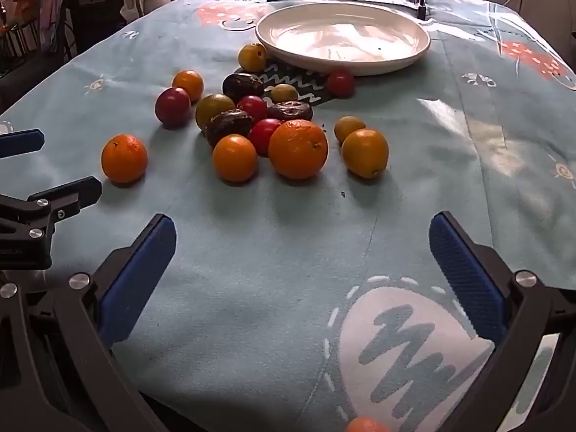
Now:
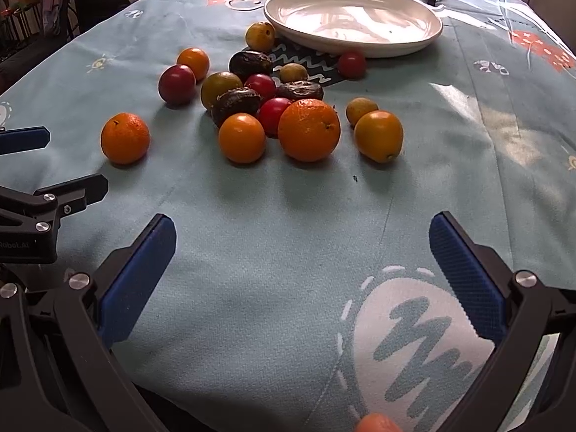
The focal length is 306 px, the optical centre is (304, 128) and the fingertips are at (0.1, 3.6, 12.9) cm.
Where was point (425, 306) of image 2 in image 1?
[408, 313]
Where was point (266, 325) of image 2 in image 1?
[258, 332]
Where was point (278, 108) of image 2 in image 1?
[269, 128]
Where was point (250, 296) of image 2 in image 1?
[242, 305]
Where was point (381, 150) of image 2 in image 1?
[367, 166]
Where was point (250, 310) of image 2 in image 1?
[242, 319]
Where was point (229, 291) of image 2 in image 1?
[223, 301]
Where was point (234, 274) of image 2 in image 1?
[227, 285]
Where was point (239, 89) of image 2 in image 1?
[232, 112]
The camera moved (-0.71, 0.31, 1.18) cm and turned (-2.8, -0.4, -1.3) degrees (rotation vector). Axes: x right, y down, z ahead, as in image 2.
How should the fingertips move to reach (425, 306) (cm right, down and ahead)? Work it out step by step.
Same point in image 1: (408, 313)
Lens distortion: too large to triangulate
Estimated depth ≈ 13.0 cm
Right of the camera ≈ 6.3 cm
Down from the camera ≈ 9.2 cm
From the fingertips = (right, down, depth) - fingertips = (6.3, 9.2, 13.0) - (0.1, 3.6, 12.9) = (6.2, 5.6, 0.1) cm
Between the fingers? no
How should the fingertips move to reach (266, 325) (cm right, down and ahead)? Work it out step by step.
Same point in image 1: (258, 332)
Lens distortion: too large to triangulate
Estimated depth ≈ 12.7 cm
Right of the camera ≈ -1.8 cm
Down from the camera ≈ 9.7 cm
From the fingertips = (right, down, depth) - fingertips = (-1.8, 9.7, 12.7) - (0.1, 3.6, 12.9) = (-1.9, 6.1, -0.2) cm
Between the fingers? no
